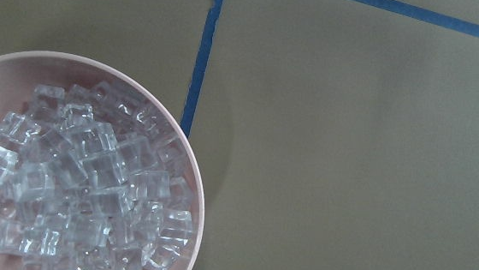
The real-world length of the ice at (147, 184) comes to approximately 30 millimeters.
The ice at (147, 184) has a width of 21 millimeters.
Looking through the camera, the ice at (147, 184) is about 296 millimeters away.
